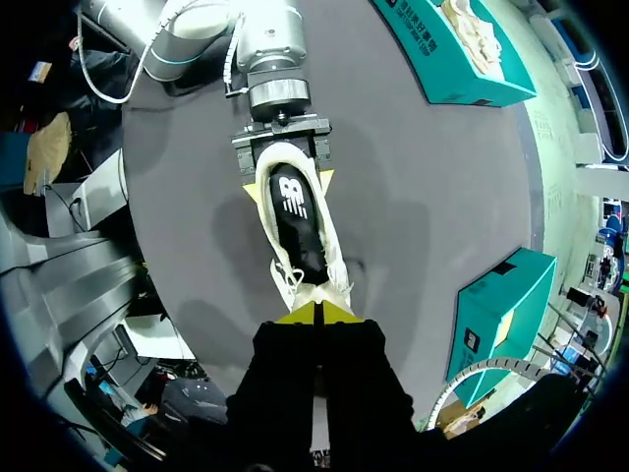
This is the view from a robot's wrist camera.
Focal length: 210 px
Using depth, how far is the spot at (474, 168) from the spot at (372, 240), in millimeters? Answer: I get 279 millimeters.
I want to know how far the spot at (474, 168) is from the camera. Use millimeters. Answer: 338 millimeters or so.
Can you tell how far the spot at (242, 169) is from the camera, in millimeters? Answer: 254 millimeters.
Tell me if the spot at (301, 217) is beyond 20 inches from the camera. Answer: no
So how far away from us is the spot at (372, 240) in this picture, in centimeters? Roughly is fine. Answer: Approximately 34 centimeters.
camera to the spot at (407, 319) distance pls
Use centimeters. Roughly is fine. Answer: Maybe 37 centimeters.
